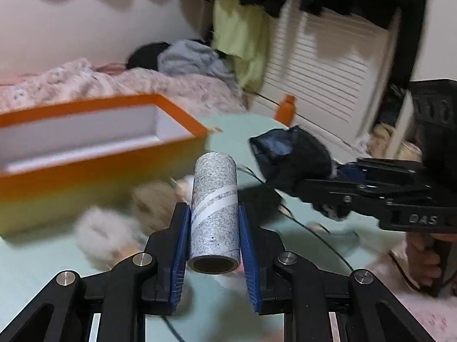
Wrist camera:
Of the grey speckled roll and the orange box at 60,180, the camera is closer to the grey speckled roll.
